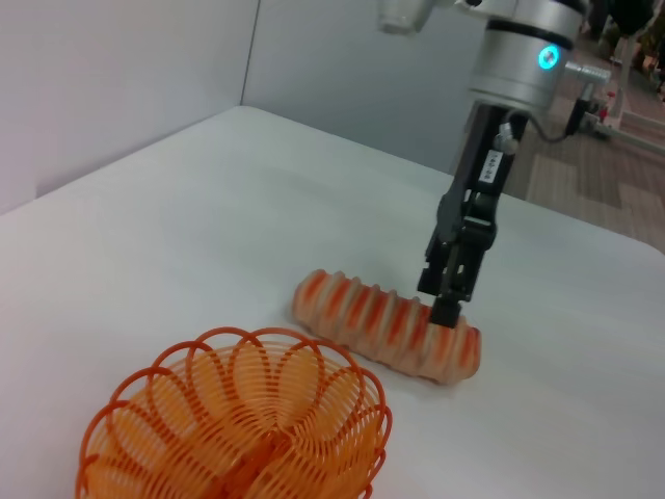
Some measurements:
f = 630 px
The loaf has a width of 0.05 meters.
The physical length of the loaf comes to roughly 0.14 meters.
In this image, the depth of the loaf is roughly 0.45 meters.
